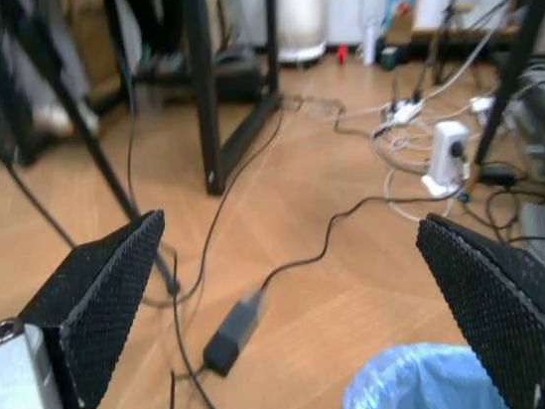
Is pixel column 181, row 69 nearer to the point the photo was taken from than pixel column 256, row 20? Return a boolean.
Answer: True
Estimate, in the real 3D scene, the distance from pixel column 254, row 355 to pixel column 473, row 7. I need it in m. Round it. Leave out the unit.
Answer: 2.0
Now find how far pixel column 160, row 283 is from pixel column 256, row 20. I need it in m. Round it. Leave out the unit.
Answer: 2.2
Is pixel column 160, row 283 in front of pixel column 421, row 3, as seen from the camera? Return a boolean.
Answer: True
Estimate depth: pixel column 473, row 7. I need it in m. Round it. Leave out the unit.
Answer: 1.9
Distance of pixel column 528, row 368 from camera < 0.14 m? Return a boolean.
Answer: True
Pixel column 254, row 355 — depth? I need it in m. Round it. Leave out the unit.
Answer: 0.6
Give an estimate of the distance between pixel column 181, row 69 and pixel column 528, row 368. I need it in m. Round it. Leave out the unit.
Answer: 1.9
